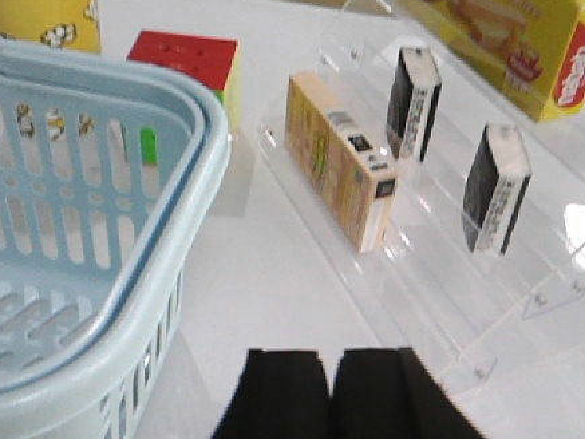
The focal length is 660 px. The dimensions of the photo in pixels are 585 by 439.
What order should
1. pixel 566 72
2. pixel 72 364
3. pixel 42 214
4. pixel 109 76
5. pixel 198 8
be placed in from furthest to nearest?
pixel 198 8 > pixel 42 214 > pixel 566 72 > pixel 109 76 > pixel 72 364

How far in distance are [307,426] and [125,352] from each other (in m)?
0.17

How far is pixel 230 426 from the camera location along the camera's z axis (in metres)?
0.09

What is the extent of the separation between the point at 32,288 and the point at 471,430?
1.467 ft

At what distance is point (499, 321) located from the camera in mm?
400

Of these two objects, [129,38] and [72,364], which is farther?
[129,38]

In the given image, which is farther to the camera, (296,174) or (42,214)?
(296,174)

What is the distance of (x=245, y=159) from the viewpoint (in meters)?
0.62

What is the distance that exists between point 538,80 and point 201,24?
0.48m

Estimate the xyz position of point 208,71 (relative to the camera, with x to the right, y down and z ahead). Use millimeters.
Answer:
(-71, -125, 561)

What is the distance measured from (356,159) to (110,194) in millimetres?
181

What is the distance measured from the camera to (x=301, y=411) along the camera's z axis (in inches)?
3.76

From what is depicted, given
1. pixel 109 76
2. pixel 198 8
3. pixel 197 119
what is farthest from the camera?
pixel 198 8

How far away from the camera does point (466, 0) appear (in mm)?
474

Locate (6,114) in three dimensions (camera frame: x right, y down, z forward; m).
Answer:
(-0.169, -0.062, 0.399)

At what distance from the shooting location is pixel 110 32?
0.77 meters

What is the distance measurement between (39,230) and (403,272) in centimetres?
27.5

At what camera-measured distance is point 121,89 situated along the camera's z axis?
379 mm

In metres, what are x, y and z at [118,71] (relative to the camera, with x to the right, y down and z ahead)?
(-0.098, -0.083, 0.377)

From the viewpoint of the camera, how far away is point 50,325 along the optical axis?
46.0 centimetres

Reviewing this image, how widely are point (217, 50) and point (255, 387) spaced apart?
0.52m

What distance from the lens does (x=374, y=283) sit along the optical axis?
522mm
